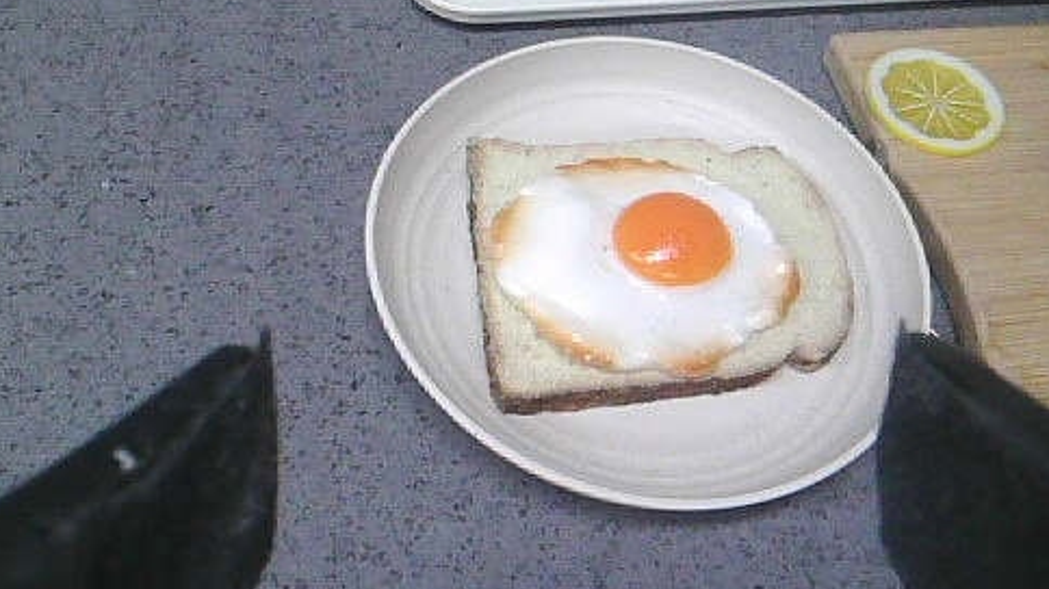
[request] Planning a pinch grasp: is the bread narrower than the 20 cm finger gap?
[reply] Yes.
